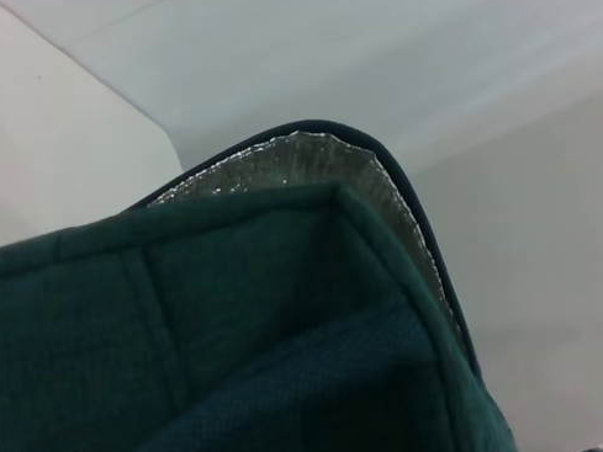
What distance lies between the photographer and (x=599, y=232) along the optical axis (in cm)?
154.9

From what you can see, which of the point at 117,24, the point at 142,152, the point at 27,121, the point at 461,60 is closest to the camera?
the point at 27,121

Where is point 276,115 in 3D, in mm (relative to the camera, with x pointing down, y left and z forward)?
(-139, 31, 938)

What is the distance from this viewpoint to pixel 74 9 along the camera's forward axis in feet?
1.80

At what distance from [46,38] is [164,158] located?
0.771ft

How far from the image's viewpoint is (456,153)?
1547 millimetres

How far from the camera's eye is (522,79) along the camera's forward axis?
4.027ft

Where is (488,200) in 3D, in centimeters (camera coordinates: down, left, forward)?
(-5.3, -38.0, 155.4)

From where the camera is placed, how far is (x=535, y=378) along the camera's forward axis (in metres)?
1.57

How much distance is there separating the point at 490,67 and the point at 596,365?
77.0 centimetres

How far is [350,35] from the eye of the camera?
0.79 metres

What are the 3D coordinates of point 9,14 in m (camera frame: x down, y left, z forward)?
(-0.149, 0.205, 0.522)

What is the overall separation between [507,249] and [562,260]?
110mm

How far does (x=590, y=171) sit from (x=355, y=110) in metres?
0.71

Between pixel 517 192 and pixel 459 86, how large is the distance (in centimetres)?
48.7

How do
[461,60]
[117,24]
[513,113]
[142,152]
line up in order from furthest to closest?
[513,113]
[461,60]
[142,152]
[117,24]

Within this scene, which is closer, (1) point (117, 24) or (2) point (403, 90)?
(1) point (117, 24)

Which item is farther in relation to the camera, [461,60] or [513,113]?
[513,113]

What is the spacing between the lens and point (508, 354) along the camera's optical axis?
157.3 cm

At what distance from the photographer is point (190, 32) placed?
65.2cm

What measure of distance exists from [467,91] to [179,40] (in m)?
0.63

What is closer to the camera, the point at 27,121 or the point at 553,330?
the point at 27,121

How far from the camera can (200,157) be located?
976 mm
